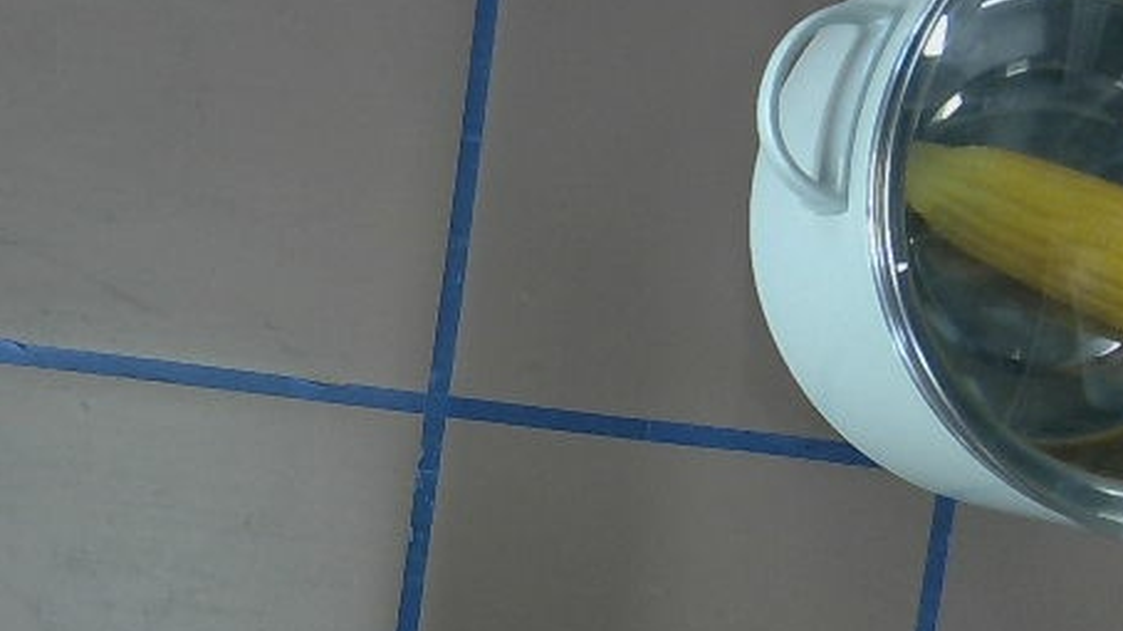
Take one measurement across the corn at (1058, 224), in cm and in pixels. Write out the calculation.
Actual size ≈ 4.4 cm
Edges: (1034, 284), (1079, 175)
Apparent size = √((1079 - 1034)² + (284 - 175)²) = 118 px
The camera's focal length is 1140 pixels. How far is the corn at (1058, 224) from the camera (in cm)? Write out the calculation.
Depth = focal length × actual size / apparent size = 1140 × 4.4 / 118 = 42.5 cm
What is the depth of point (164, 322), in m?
0.515
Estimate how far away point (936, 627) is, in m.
0.532
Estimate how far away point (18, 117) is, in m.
0.509
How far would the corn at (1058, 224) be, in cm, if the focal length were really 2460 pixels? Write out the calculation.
Depth = focal length × actual size / apparent size = 2460 × 4.4 / 118 = 91.7 cm
